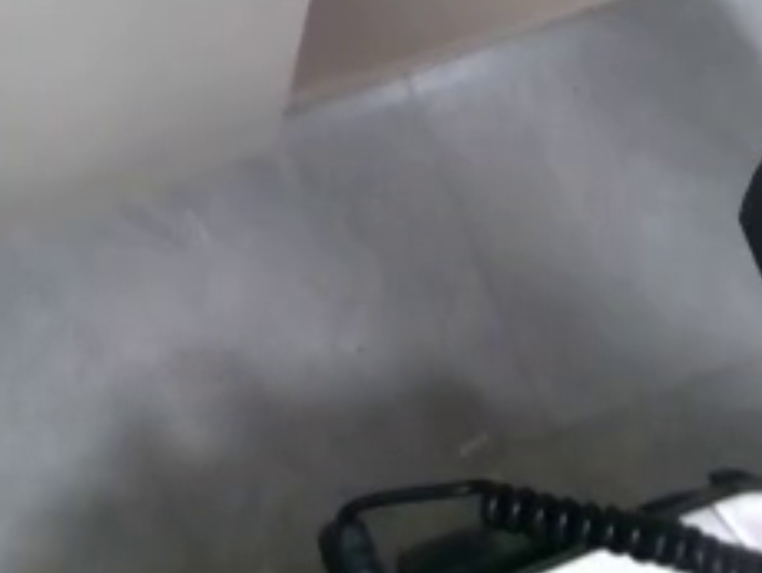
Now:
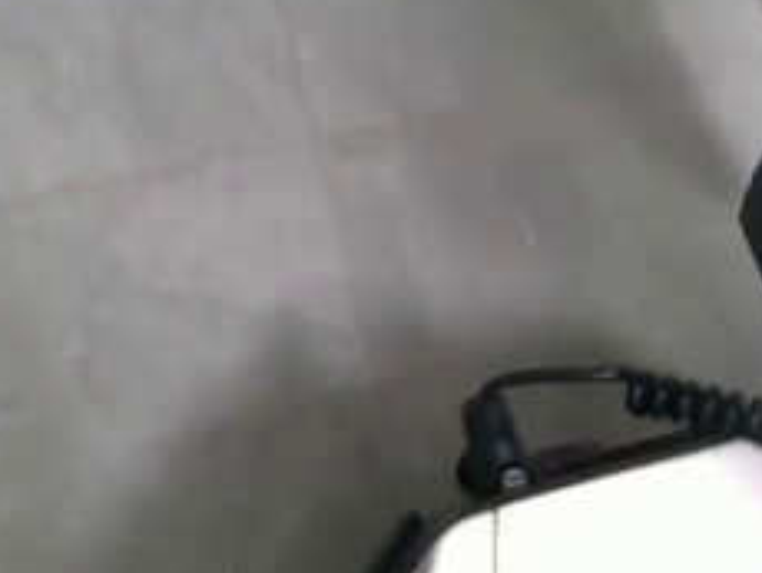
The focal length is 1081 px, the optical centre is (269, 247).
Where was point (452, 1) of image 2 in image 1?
[678, 255]
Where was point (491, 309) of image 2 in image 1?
out of view
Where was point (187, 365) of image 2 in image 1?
out of view
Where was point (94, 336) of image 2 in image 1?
out of view
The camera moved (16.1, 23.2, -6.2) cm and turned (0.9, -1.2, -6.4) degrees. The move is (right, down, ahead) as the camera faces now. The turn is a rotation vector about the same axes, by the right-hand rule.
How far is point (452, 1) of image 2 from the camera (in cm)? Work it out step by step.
In image 1: (678, 255)
Lens distortion: small
With the camera's turn undone = (678, 255) rotated by (-0.9, 1.2, 6.4) degrees = (700, 319)
Disparity in y = 319 - 1 = 318 px
Pixels from centre = 319 - 247 = 72 px
Depth = (focal length * move down - pixels from centre * move ahead) / disparity = (1081 * 23.2 - 72 * (-6.2)) / 318 = (25079.2 - (-446.4)) / 318 = 25525.6 / 318 = 80.3 cm
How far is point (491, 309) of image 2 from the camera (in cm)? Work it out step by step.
In image 1: out of view, so can't triangulate
Depth: about 74.7 cm
